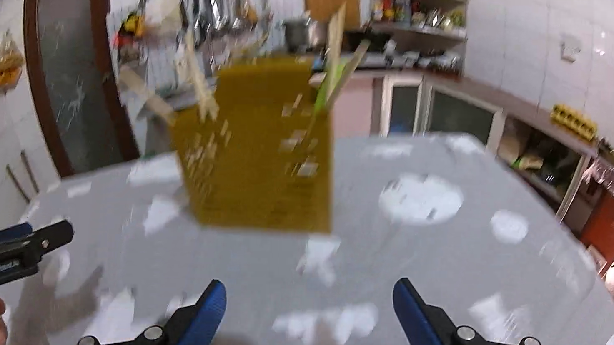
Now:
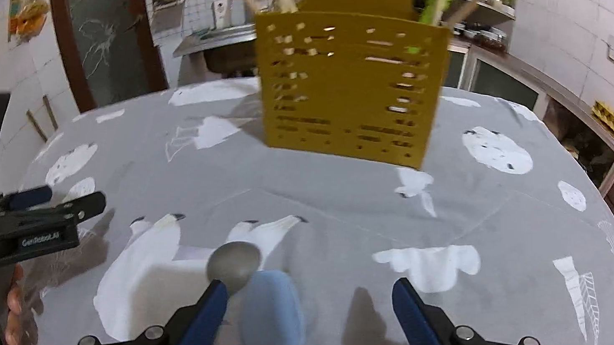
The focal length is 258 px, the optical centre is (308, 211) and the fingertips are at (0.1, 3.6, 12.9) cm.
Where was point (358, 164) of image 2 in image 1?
[272, 238]
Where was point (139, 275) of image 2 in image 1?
[108, 334]
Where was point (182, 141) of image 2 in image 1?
[135, 223]
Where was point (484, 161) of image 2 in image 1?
[401, 214]
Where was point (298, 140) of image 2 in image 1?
[222, 222]
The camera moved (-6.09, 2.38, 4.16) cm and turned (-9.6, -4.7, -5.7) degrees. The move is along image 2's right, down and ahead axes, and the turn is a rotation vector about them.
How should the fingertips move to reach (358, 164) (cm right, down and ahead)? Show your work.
Match in image 1: (272, 238)
Lens distortion: small
Corrected for the turn = (272, 238) rotated by (9.6, 4.7, 5.7) degrees = (293, 192)
Shift in x = 293 - 358 = -65 px
Pixels from centre = 293 - 308 = -15 px
Depth = (focal length * move right - pixels from centre * move ahead) / shift = (258 * (-6.09) - (-15) * 4.16) / (-65) = (-1571.22 - (-62.4)) / (-65) = -1508.82 / (-65) = 23.2 cm
Right of the camera ~ 4.7 cm
Down from the camera ~ -4.3 cm
From the fingertips = (right, down, depth) - fingertips = (4.7, -4.3, 23.2) - (0.1, 3.6, 12.9) = (4.6, -7.9, 10.3) cm
Between the fingers? no
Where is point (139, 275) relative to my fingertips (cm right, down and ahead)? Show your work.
Match in image 1: (108, 334)
Lens distortion: too large to triangulate
Estimated depth ~ 15.0 cm
Right of the camera ~ -12.0 cm
Down from the camera ~ 4.6 cm
From the fingertips = (right, down, depth) - fingertips = (-12.0, 4.6, 15.0) - (0.1, 3.6, 12.9) = (-12.1, 1.0, 2.1) cm
Between the fingers? no
